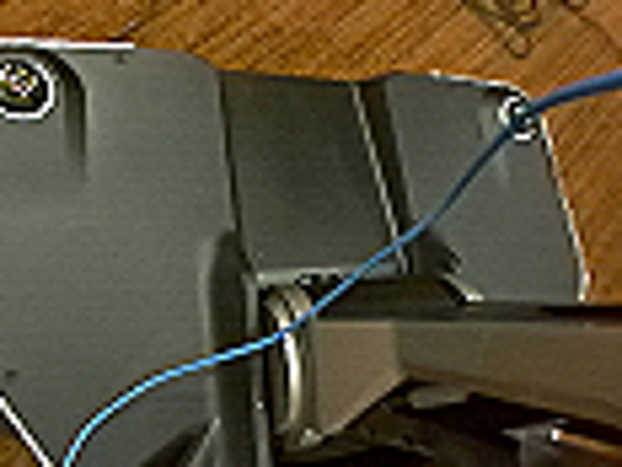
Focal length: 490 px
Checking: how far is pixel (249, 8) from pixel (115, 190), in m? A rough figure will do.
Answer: 0.53
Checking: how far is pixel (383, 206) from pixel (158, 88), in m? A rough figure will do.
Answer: 0.26
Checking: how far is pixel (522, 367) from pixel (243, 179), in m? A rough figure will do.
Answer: 0.33
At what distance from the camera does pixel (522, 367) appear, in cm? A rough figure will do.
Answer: 20
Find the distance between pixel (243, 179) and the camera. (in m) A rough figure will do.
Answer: 0.48
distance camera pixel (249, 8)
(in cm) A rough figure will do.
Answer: 80
